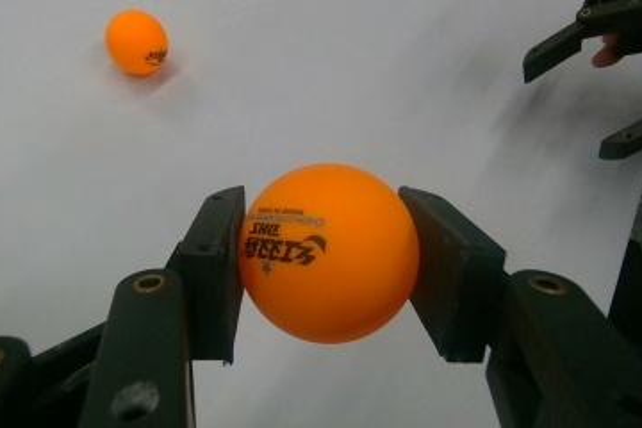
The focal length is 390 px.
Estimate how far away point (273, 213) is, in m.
0.086
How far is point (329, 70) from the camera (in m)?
0.299
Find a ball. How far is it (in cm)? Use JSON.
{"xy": [327, 245], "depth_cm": 8.0}
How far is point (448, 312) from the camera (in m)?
0.079
